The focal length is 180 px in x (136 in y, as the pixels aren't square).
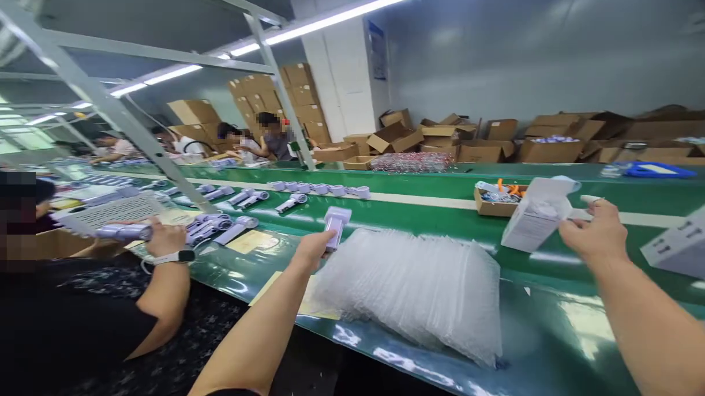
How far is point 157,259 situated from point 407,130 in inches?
122.57

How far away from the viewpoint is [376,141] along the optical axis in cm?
290.6

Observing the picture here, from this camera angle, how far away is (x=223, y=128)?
7.223 ft

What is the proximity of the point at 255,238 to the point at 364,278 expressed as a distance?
517 millimetres

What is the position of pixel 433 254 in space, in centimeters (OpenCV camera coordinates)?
(17.1, 15.9, 36.3)

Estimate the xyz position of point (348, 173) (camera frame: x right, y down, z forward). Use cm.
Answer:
(-2.3, -23.5, 132.5)

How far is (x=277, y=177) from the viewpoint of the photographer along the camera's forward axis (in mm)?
1914

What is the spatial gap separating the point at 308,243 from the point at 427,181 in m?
0.977

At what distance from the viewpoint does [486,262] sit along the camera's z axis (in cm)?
36.8

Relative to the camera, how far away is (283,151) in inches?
85.91

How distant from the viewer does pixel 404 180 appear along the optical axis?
1179mm

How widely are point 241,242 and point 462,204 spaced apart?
0.857 m

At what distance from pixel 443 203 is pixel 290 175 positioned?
4.741ft

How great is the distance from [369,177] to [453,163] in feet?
1.833

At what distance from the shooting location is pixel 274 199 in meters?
1.092

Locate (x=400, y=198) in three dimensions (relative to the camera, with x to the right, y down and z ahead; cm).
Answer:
(22.1, 0.6, 80.9)

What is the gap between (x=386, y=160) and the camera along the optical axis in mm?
1180

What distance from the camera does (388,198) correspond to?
0.828m
